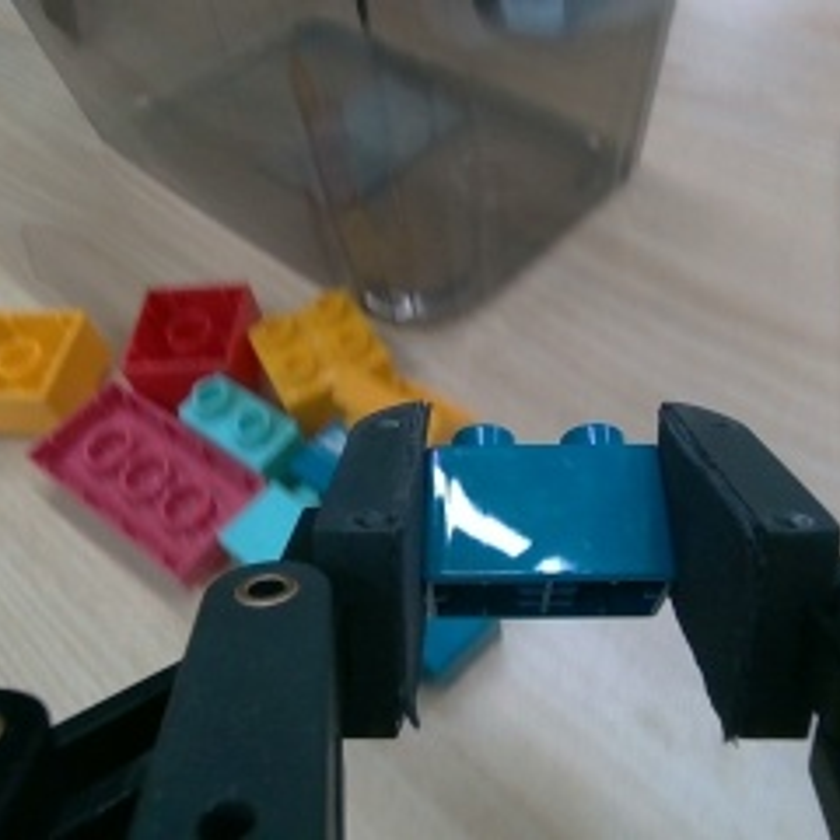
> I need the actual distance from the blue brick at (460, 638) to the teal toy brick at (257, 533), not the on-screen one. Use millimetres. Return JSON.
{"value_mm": 56}
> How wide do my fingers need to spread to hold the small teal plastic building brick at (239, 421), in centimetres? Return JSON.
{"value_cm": 1.6}
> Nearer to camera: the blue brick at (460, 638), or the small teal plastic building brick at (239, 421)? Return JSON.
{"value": "blue brick"}
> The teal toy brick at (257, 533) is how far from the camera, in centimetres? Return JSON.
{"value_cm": 18.2}
